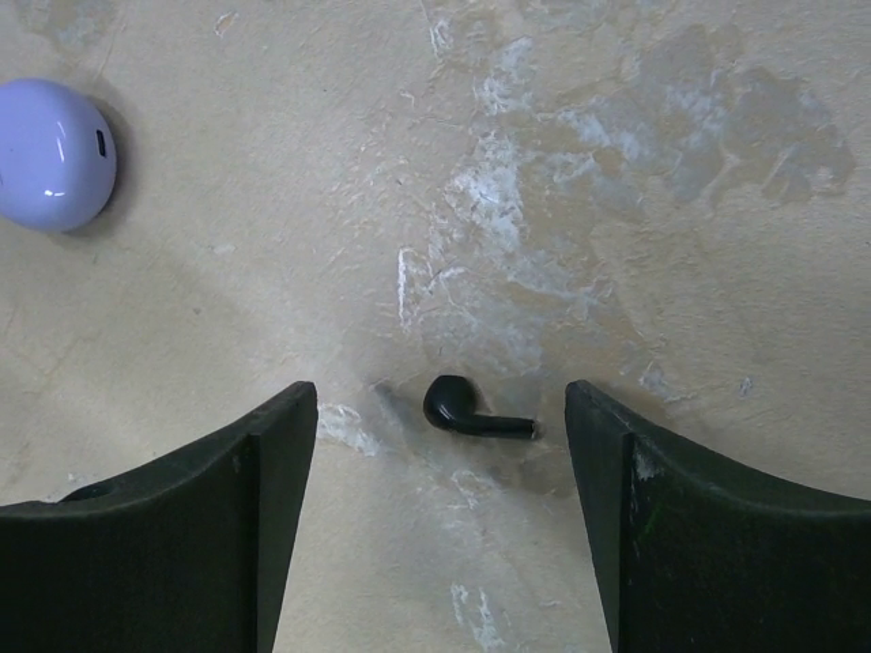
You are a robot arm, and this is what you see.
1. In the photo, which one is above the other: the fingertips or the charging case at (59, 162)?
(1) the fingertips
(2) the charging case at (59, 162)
2
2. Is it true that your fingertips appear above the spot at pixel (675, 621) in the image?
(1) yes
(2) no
1
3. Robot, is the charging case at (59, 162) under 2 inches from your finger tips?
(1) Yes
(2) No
2
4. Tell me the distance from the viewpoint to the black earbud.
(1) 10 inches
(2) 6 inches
2
